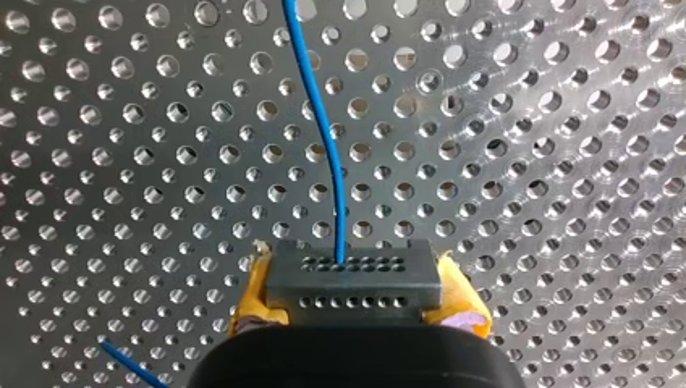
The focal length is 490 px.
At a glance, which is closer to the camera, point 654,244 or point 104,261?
point 654,244

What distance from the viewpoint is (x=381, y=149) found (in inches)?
8.66

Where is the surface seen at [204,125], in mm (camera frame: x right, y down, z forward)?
(-63, -37, 219)

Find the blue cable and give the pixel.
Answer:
(329,138)

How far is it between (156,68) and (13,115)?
0.240ft

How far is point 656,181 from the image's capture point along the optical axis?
0.221 m

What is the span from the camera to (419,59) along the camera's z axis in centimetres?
20.1

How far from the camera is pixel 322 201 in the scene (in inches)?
9.20

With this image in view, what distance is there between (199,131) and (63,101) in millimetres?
61

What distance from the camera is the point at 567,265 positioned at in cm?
24.5

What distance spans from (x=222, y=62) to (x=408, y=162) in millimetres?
92

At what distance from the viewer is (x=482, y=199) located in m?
0.229

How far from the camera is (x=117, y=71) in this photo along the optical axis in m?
0.211

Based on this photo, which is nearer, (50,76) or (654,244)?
(50,76)

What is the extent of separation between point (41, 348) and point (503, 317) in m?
0.265

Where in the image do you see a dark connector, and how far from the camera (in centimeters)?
(348, 272), 11.6 centimeters

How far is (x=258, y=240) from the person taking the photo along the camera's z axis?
0.805 ft

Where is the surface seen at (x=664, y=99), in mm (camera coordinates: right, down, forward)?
(133, -45, 204)
